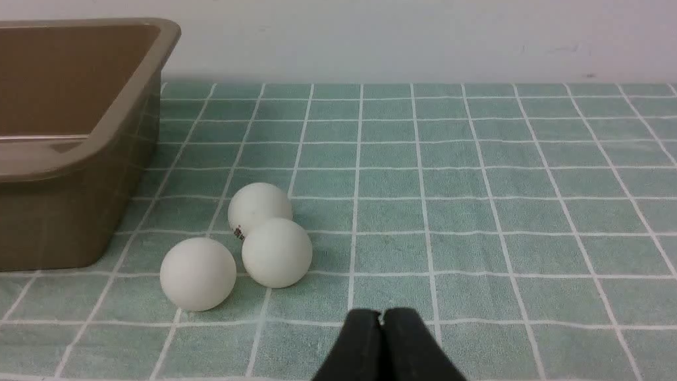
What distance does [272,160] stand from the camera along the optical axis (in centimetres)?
48.3

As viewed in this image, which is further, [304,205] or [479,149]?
[479,149]

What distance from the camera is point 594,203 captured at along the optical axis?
0.418 meters

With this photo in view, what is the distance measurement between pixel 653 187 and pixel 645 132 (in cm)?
8.5

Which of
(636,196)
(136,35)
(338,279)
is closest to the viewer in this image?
(338,279)

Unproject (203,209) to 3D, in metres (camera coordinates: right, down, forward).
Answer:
(-0.096, 0.014, 0.433)

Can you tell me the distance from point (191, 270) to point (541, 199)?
24.7cm

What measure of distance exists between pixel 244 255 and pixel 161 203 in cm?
12.2

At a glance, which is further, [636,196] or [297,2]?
[297,2]

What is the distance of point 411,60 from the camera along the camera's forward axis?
584mm

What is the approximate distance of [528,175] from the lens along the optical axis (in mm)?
451

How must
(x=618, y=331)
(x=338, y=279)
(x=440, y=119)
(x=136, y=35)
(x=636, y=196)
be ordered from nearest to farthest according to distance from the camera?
(x=618, y=331) < (x=338, y=279) < (x=636, y=196) < (x=136, y=35) < (x=440, y=119)

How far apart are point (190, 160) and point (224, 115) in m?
0.079

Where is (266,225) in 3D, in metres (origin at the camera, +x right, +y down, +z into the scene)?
(-0.042, 0.020, 0.352)

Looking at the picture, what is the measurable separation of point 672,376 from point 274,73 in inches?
17.43

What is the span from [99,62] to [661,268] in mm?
434

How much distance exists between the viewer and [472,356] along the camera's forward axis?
31.0 cm

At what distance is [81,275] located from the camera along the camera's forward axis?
0.379 metres

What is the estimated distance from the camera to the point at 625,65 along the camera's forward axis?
1.869 feet

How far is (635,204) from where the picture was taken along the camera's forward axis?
0.415 metres

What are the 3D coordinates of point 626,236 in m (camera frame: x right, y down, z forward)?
(0.189, 0.030, 0.386)

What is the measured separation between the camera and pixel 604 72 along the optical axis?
575mm
